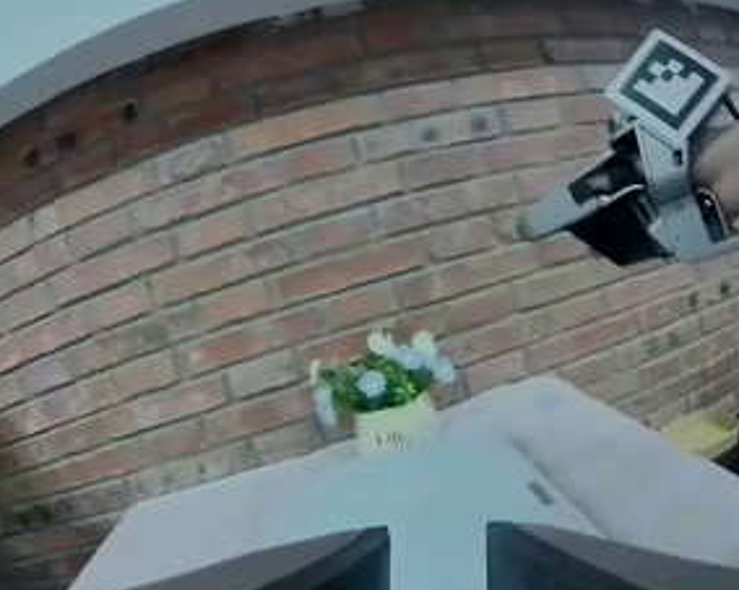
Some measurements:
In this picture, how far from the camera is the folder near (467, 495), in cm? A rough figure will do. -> About 31 cm from the camera.
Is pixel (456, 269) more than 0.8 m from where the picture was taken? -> No.
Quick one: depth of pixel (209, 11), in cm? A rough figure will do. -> Depth: 49 cm.
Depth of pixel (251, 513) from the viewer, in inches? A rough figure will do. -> I'd say 20 in.
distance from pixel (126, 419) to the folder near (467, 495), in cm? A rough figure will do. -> Just about 59 cm.
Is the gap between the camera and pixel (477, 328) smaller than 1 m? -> Yes.
